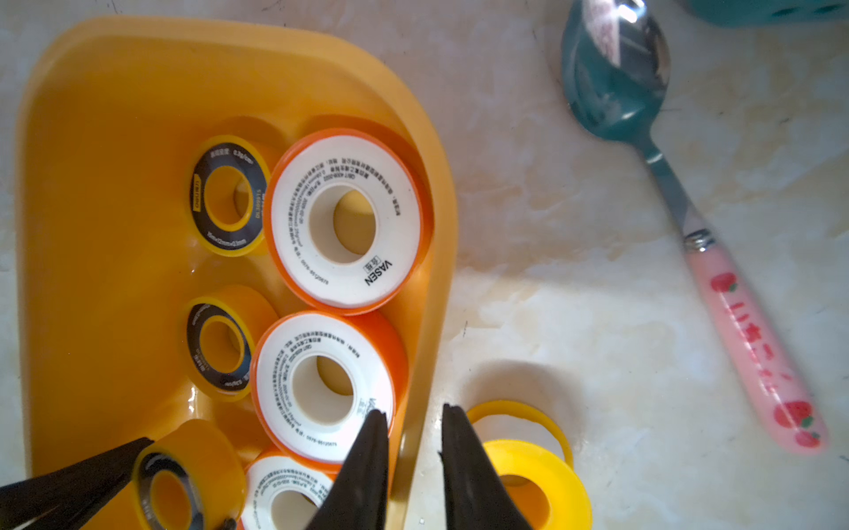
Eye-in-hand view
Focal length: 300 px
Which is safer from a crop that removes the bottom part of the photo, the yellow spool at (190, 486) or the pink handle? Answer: the pink handle
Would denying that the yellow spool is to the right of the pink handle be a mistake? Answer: no
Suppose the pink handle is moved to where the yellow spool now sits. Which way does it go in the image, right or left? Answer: left
